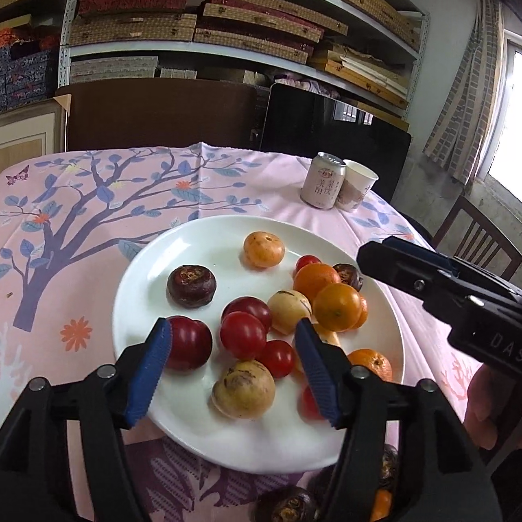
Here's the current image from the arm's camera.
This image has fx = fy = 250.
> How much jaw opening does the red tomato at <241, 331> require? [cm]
Around 3.2 cm across.
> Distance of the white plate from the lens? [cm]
Close to 13.4 cm.
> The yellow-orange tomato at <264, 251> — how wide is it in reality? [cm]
That'd be about 4.3 cm.
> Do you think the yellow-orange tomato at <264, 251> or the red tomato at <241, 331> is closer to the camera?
The red tomato, by the look of it.
